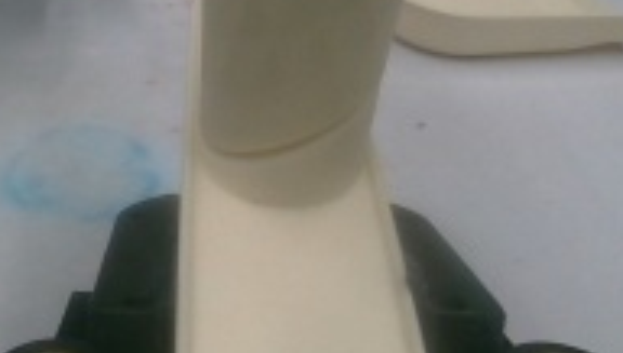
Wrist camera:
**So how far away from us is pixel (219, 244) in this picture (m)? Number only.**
0.089

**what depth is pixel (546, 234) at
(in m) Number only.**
0.220

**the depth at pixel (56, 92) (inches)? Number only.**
9.6

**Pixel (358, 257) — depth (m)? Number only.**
0.090

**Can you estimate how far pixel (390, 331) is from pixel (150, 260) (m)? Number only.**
0.031

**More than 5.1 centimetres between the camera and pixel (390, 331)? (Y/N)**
Y

